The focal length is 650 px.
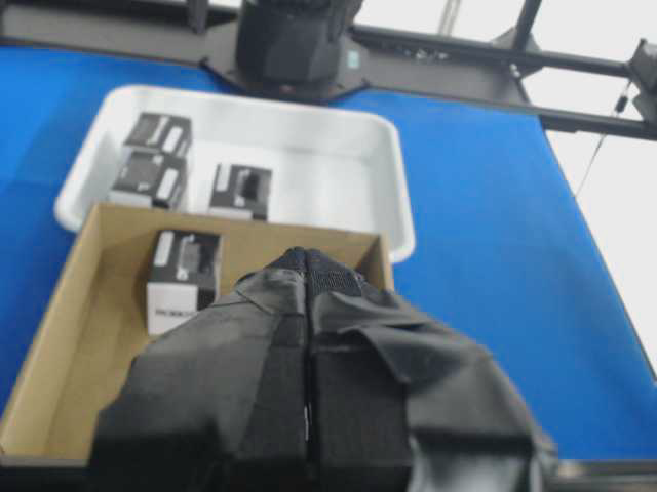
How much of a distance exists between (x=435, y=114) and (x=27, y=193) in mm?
425

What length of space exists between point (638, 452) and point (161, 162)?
0.398 metres

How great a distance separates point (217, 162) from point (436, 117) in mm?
260

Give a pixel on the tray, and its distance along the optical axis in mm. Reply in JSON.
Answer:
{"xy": [338, 154], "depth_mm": 635}

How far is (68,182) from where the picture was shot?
506 mm

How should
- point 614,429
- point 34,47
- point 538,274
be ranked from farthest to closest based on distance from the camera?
point 34,47, point 538,274, point 614,429

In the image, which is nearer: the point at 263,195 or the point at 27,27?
the point at 263,195

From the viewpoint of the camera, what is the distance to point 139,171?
49.8 cm

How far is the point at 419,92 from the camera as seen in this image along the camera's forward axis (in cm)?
74.9

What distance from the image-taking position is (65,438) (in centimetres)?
37.7

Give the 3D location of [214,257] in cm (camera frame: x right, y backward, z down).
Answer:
(-7.0, -44.6, 1.1)

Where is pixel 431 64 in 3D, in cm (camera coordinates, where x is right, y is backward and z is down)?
(14.3, -81.3, -22.2)

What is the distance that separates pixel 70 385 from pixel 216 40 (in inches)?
18.50

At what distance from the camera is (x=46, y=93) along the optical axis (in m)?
0.642

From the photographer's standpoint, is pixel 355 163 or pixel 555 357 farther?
pixel 355 163

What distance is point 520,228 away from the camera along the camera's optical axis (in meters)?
0.591

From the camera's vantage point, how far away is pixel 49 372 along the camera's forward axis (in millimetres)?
371

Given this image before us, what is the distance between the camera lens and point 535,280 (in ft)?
1.777
